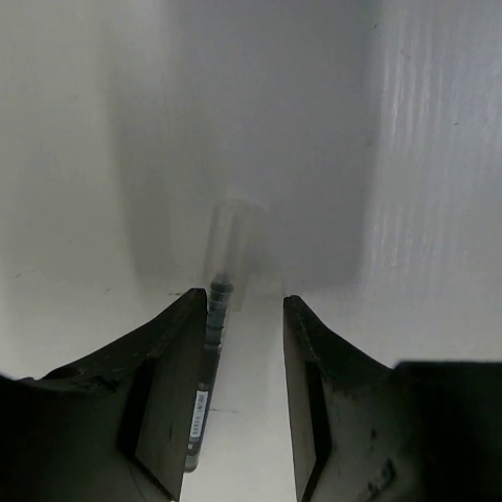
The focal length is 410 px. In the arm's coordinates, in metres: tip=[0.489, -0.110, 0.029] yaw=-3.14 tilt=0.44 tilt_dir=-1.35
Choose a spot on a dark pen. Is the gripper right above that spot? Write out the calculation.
Dark pen: pixel (209, 361)
Going straight down, the gripper lands at: (246, 284)
Gap right in the picture: about -0.015 m
Gap up in the picture: about -0.035 m
Picture right, in the arm's axes = (cos(yaw), sin(yaw)) = (cos(-3.14), sin(-3.14)) = (-1.000, -0.002)
Picture up, in the arm's axes = (-sin(yaw), cos(yaw)) = (0.002, -1.000)
Move = gap right * picture right + gap up * picture up = -0.015 * (-1.000, -0.002) + (-0.035) * (0.002, -1.000) = (0.015, 0.035) m
New position = tip + move = (0.489, -0.110) + (0.015, 0.035) = (0.504, -0.075) m
Distance to move = sqrt(0.015^2 + 0.035^2) = 0.038 m
Lined up (within 0.02 m)? 0.038 >= 0.02, so no
